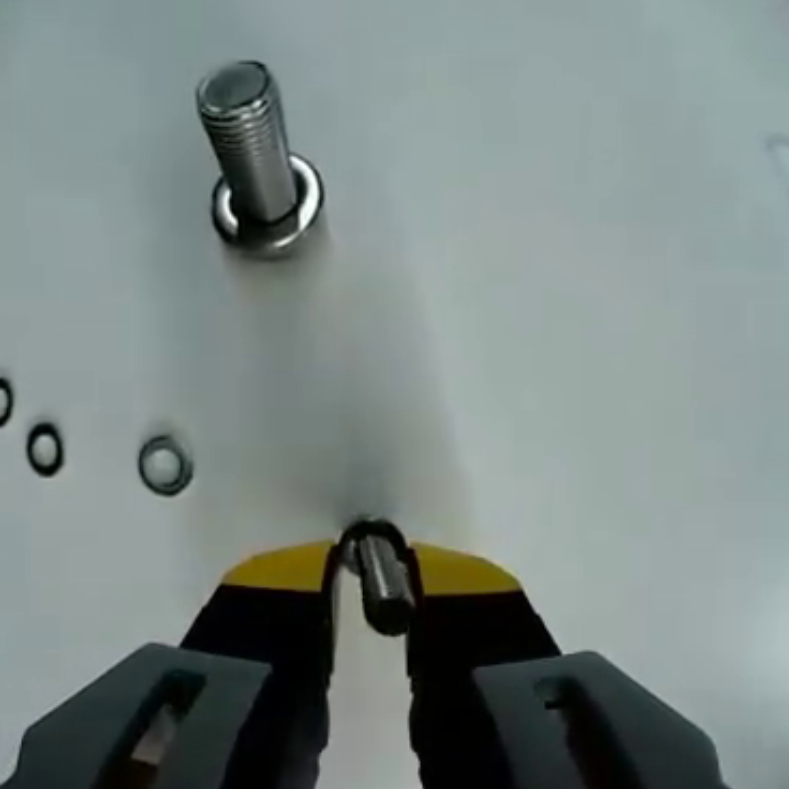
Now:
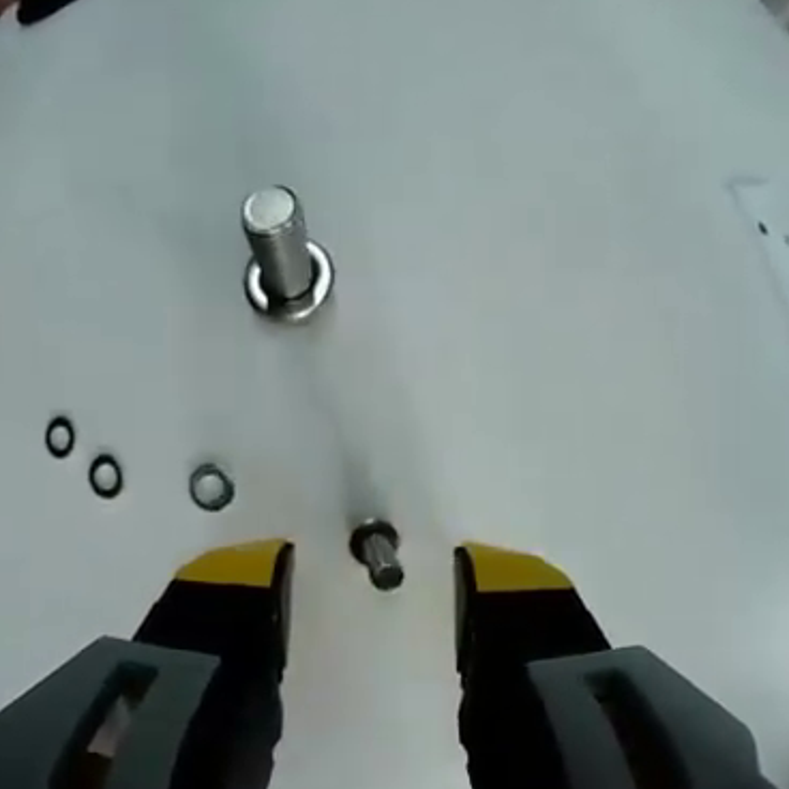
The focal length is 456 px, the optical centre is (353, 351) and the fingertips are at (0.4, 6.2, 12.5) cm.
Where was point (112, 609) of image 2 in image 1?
[57, 605]
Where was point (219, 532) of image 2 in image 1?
[176, 523]
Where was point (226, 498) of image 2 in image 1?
[183, 480]
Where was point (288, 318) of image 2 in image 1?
[264, 248]
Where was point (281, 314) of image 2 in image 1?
[256, 243]
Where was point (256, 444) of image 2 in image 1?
[215, 411]
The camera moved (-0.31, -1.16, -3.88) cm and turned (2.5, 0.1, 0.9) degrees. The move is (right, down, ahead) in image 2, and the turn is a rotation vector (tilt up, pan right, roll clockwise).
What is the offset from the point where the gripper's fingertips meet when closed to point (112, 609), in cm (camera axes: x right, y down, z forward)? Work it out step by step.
In image 1: (57, 605)
Lens distortion: too large to triangulate
Depth by eye ≈ 15.6 cm
Right of the camera ≈ -10.6 cm
Down from the camera ≈ 11.3 cm
Offset = (right, down, depth) − fingertips = (-10.6, 11.3, 15.6) − (0.4, 6.2, 12.5) = (-11.0, 5.1, 3.1) cm
Between the fingers? no
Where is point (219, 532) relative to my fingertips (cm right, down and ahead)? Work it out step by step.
In image 1: (176, 523)
Lens distortion: too large to triangulate
Depth by eye ≈ 16.8 cm
Right of the camera ≈ -5.4 cm
Down from the camera ≈ 7.3 cm
Offset = (right, down, depth) − fingertips = (-5.4, 7.3, 16.8) − (0.4, 6.2, 12.5) = (-5.8, 1.1, 4.3) cm
Between the fingers? no
